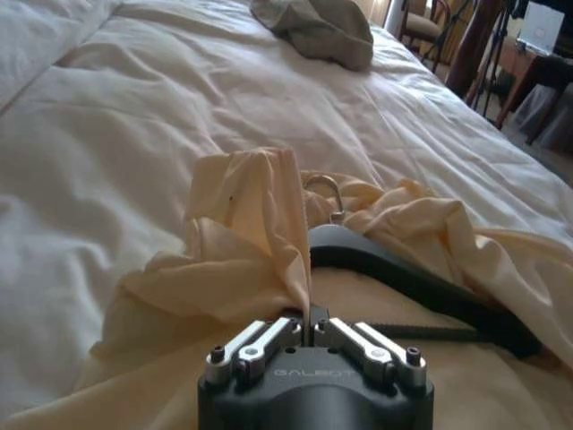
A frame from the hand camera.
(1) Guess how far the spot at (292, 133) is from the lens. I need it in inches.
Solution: Somewhere near 20.0 in.
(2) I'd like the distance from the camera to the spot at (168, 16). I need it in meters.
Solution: It's about 0.766 m away.
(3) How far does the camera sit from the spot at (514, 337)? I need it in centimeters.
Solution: The depth is 32.3 cm.
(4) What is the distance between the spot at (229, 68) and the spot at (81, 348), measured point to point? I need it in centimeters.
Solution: Close to 52.2 cm.
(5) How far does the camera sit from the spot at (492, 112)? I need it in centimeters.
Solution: About 321.4 cm from the camera.
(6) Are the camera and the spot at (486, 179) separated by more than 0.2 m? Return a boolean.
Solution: true
